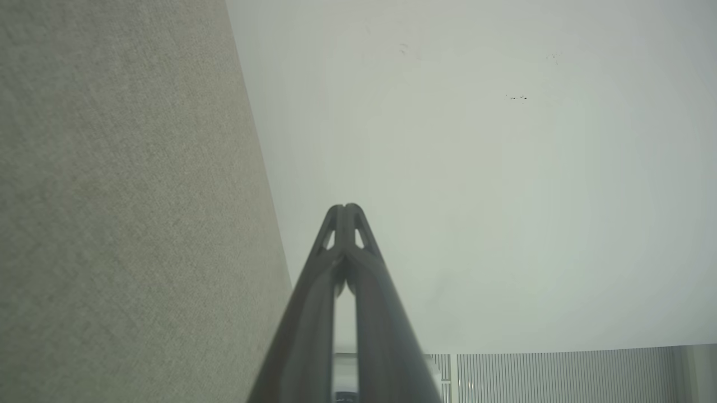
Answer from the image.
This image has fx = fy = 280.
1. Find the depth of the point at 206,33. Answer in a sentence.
I'd estimate 25.1 centimetres.
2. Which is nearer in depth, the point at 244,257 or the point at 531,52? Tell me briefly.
The point at 244,257.
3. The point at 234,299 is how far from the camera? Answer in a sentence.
I'd say 29.6 centimetres.
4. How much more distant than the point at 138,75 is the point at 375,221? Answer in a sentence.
That's about 59.3 centimetres.
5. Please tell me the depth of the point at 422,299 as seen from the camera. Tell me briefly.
Depth: 98.9 centimetres.
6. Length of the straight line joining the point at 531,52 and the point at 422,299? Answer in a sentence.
I'd say 81.9 centimetres.
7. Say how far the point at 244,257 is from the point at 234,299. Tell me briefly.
Straight line: 4.7 centimetres.
